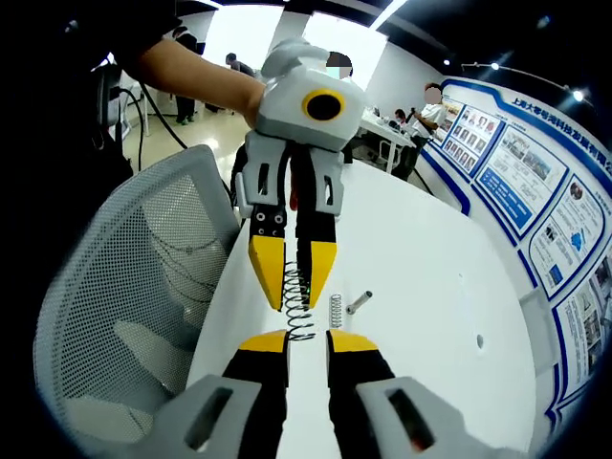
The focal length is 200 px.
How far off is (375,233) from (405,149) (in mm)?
2200

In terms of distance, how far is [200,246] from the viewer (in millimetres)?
283

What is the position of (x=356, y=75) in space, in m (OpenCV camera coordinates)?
(0.994, -3.432, 3.183)

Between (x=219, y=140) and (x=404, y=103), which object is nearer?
(x=219, y=140)

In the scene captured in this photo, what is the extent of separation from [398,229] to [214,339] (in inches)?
19.35

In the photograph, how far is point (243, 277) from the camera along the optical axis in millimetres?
286

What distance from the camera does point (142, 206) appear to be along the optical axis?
175mm

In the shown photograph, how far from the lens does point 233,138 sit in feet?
7.503

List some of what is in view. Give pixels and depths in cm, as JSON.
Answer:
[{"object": "pin", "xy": [360, 302], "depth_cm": 27.4}]

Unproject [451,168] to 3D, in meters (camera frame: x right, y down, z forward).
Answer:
(2.326, -1.107, 2.558)

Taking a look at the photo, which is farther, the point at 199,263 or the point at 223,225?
the point at 223,225

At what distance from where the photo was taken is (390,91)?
328.0cm

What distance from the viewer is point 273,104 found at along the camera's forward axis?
0.113 metres

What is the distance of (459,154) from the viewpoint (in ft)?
7.802

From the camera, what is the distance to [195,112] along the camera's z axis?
273.2cm

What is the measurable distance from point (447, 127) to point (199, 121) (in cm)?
431.1

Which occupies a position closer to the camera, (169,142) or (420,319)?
(420,319)

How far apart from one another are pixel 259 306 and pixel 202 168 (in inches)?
8.36
